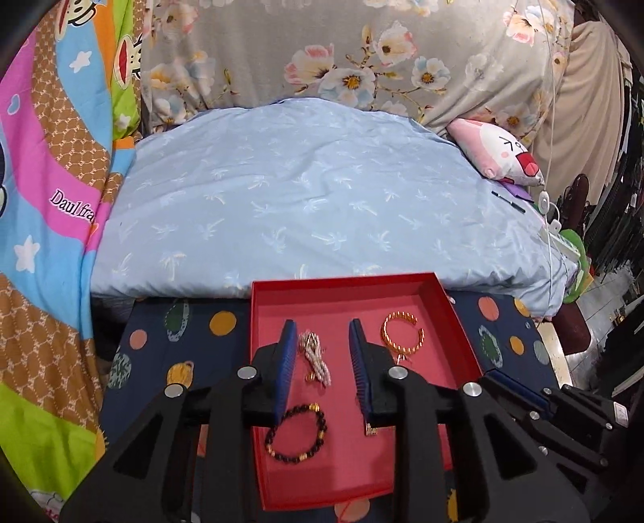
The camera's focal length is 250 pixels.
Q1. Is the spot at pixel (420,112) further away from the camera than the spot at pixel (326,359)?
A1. yes

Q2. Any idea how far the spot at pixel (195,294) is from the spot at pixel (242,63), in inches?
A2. approximately 33.6 inches

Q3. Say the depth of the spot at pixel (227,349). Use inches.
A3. approximately 10.4 inches

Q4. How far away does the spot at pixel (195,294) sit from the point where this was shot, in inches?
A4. approximately 11.1 inches

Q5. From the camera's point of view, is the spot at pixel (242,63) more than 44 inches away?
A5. no

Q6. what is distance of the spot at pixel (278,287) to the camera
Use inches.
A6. approximately 11.3 inches

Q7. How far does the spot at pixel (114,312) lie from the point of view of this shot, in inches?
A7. approximately 10.8 inches

